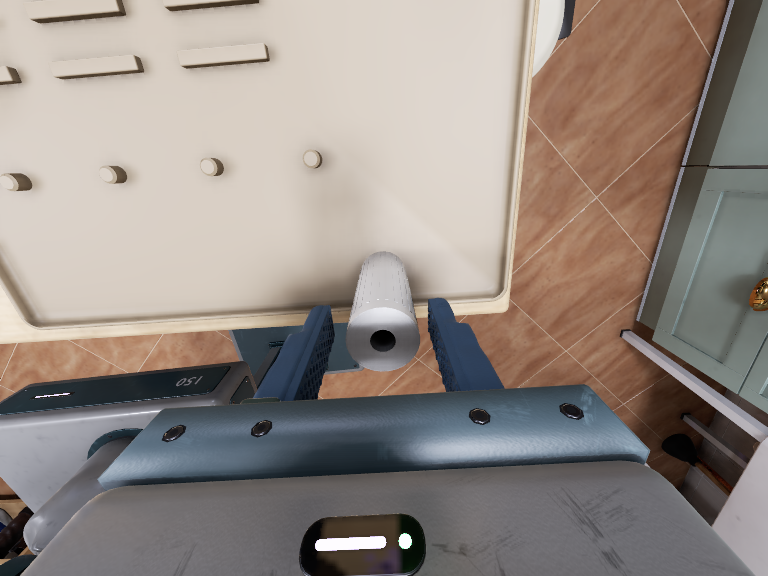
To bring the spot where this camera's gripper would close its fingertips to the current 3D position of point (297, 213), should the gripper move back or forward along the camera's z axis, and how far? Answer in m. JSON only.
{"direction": "forward", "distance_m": 0.053}

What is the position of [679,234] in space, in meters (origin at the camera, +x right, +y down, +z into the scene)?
(1.045, -0.189, 1.024)

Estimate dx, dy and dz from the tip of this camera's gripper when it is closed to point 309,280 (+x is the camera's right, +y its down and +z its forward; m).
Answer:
(-0.059, -0.023, 0.073)

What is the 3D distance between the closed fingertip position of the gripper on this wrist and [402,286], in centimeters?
2.2

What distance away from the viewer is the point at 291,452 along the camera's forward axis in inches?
2.40

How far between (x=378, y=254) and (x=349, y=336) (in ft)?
0.31

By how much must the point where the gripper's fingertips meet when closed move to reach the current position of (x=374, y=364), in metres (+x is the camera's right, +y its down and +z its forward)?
(-0.003, 0.022, -0.017)

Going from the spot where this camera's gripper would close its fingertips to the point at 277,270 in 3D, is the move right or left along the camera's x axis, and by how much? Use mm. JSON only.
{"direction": "left", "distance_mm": 83}

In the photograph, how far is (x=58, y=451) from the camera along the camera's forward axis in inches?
15.04

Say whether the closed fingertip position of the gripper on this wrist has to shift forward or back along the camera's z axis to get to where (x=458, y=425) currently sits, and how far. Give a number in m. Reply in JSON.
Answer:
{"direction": "back", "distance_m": 0.099}

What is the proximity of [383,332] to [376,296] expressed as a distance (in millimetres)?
25

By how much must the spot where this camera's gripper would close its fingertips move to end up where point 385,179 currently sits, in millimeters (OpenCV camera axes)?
(3, -94, 44)

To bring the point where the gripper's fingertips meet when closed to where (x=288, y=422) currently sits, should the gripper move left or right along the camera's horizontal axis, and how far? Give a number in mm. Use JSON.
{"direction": "left", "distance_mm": 21}

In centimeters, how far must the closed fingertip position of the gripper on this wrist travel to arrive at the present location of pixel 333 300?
8.9

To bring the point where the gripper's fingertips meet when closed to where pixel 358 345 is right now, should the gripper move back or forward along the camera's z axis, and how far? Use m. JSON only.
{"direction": "back", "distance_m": 0.021}

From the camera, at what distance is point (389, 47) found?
0.18m

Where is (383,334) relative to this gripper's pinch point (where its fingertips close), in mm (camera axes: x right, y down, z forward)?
(2, 9, -5)

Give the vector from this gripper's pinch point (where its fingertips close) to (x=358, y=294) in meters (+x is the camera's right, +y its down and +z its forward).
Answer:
(-0.012, -0.013, 0.002)

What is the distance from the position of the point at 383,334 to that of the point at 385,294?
0.03 m

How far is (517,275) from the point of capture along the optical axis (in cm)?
115.3
